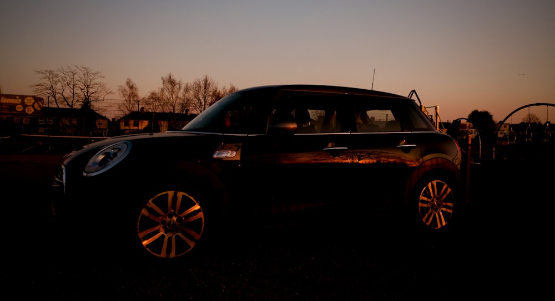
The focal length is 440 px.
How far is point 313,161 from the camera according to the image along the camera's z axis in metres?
4.36

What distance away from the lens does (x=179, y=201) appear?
383 cm

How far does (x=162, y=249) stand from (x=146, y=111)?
1001 inches

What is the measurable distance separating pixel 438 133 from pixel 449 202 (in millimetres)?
860

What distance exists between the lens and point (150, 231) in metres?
3.77

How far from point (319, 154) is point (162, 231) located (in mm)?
1666

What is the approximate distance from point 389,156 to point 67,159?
3231 mm

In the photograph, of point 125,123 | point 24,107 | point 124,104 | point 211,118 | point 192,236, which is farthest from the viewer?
point 24,107

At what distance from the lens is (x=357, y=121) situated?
4.89 metres

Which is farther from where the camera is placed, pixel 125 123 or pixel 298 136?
pixel 125 123

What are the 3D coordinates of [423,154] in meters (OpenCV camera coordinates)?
(1.70, 0.05, 5.15)

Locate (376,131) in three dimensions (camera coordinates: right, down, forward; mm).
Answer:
(1116, -219, 5000)

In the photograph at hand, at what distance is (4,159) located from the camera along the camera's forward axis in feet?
49.7

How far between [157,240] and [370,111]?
2737mm

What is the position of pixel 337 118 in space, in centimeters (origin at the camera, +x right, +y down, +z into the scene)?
(65, -34, 482)

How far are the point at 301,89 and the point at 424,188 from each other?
1.91 m

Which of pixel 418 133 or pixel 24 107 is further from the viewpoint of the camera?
pixel 24 107

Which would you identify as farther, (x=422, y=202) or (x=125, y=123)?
(x=125, y=123)

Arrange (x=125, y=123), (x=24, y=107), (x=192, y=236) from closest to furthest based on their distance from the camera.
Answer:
(x=192, y=236) → (x=125, y=123) → (x=24, y=107)

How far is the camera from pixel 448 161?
17.7 feet

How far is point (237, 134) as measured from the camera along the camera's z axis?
419 centimetres

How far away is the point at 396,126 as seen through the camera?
519 centimetres

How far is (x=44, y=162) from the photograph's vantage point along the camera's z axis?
14609 mm
